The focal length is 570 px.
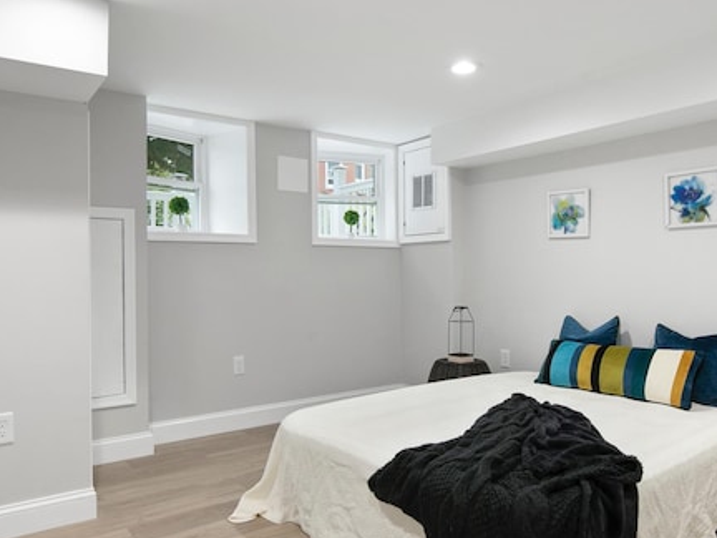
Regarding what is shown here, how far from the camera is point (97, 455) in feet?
11.4

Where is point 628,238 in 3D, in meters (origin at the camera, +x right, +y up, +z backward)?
(1.72, 0.19, -3.61)

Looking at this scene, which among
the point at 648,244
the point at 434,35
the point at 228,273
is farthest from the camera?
the point at 228,273

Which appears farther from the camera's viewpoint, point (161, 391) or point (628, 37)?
point (161, 391)

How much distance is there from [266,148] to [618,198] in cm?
253

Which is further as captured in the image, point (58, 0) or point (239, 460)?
point (239, 460)

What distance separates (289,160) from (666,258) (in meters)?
2.75

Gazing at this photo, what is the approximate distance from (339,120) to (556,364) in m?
2.36

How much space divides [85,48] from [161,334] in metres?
2.05

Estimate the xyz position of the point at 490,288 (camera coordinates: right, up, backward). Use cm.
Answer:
(104, -15, -448)

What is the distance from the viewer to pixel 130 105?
146 inches

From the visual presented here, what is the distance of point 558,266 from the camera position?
4.01 meters

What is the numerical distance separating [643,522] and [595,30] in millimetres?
2185

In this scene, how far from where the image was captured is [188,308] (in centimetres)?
403

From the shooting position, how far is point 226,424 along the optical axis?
13.6ft

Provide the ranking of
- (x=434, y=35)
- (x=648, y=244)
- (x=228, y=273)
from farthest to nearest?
1. (x=228, y=273)
2. (x=648, y=244)
3. (x=434, y=35)

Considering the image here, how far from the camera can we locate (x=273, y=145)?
445 cm

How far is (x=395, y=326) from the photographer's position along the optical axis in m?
5.13

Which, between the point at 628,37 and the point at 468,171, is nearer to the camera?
the point at 628,37

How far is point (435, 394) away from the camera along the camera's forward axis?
313 centimetres

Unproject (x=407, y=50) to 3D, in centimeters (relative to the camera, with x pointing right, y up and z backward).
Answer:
(26, 114, -302)

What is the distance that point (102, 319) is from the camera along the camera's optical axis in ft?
11.6

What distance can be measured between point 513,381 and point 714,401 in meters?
1.09
